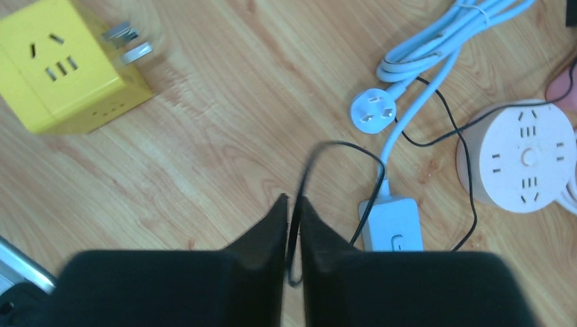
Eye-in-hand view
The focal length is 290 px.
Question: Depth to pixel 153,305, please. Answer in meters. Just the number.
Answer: 0.031

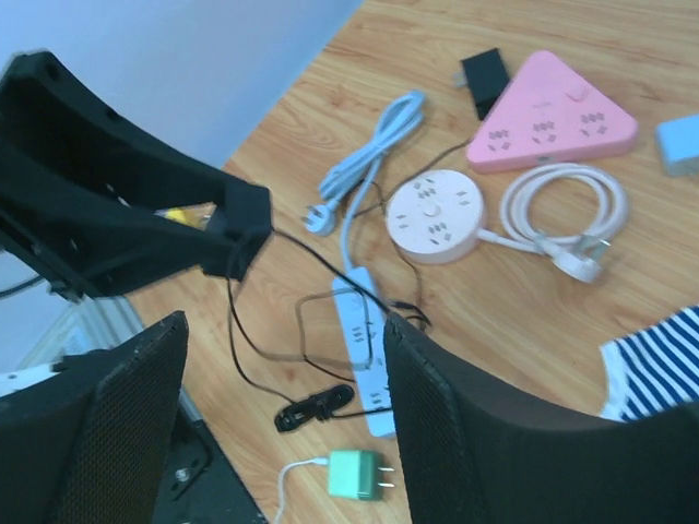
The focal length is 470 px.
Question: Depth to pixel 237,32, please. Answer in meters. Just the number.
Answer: 0.697

